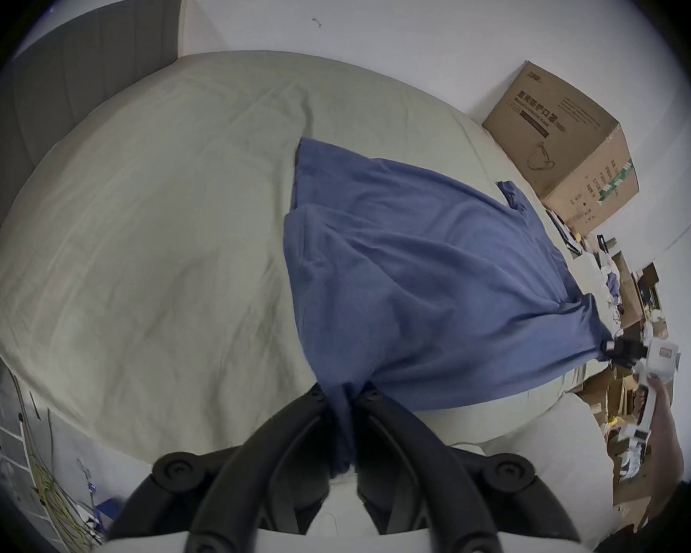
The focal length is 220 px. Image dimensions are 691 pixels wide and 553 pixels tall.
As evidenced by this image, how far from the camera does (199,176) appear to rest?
18.8 centimetres

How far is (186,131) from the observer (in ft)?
0.70

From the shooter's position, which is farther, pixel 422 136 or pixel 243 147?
pixel 422 136

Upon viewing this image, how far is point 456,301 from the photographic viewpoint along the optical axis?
198 millimetres

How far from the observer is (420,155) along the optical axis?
340mm

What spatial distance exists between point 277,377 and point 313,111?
1.278 feet

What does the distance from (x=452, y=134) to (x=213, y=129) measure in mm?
569

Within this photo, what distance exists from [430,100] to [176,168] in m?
0.92

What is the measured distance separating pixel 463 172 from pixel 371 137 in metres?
0.20

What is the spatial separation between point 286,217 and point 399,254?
0.355 ft

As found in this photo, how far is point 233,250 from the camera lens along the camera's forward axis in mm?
165

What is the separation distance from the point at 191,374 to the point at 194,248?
0.324ft

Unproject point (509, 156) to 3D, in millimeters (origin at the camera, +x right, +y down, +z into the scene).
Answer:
(738, -550, 746)

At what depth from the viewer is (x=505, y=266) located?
257 mm

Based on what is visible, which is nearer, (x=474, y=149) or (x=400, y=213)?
(x=400, y=213)

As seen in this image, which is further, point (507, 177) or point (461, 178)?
point (507, 177)

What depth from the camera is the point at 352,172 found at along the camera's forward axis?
0.24 metres

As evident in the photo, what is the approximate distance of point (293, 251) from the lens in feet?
0.57

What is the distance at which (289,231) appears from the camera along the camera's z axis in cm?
18.5

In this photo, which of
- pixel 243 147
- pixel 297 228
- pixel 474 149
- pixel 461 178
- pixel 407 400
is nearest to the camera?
pixel 407 400

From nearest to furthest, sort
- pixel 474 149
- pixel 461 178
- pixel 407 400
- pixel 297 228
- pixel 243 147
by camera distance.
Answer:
1. pixel 407 400
2. pixel 297 228
3. pixel 243 147
4. pixel 461 178
5. pixel 474 149

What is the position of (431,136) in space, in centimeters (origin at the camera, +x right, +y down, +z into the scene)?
(19.2, -31.4, 41.6)

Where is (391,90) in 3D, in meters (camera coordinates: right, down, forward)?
(0.147, -0.596, 0.551)
